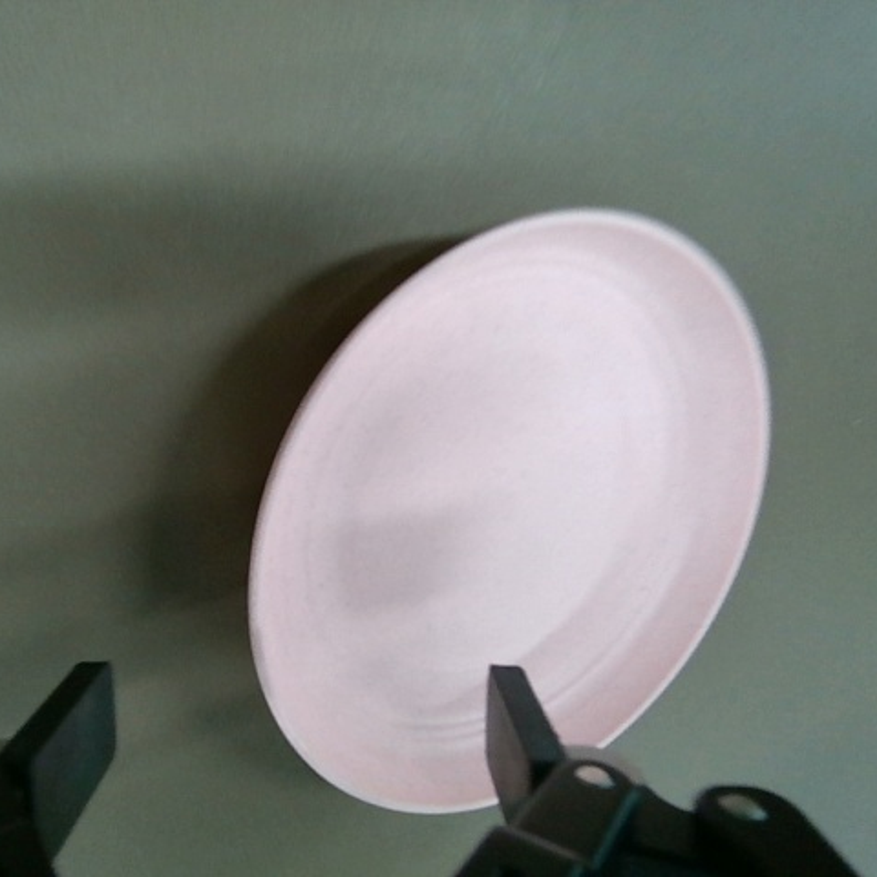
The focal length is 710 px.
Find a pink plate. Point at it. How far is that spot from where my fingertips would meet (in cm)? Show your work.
Where the fingertips would meet: pixel (299, 714), depth ≈ 16.4 cm
Pink plate: pixel (517, 475), depth ≈ 24.6 cm
Ahead = object depth − fingertip depth = 24.6 − 16.4 = 8.2 cm
Right of the fingertips ≈ 7.1 cm
Down from the fingertips ≈ -5.2 cm
Total distance = √(ahead² + right² + down²) = √(8.2² + 7.1² + (-5.2)²) = 12.0 cm
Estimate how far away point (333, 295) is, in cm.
20.4
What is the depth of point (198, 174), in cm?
18.0
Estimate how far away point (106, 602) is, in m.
0.201
